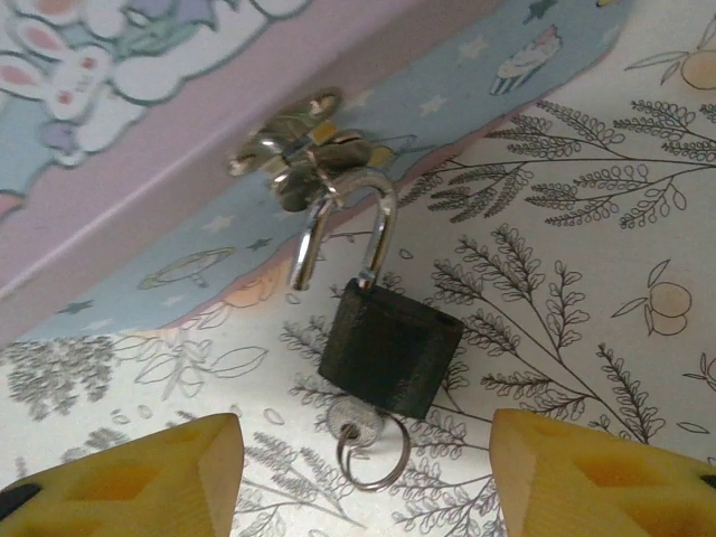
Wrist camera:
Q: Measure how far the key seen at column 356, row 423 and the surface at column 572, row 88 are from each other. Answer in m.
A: About 0.113 m apart.
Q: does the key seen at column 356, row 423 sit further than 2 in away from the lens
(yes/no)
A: yes
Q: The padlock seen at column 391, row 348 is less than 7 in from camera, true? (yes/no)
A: yes
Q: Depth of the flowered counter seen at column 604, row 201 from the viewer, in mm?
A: Close to 116 mm.
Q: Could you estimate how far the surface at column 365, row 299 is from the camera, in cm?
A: 10.9 cm or so.
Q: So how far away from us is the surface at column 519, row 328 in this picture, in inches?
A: Somewhere near 4.7 in.
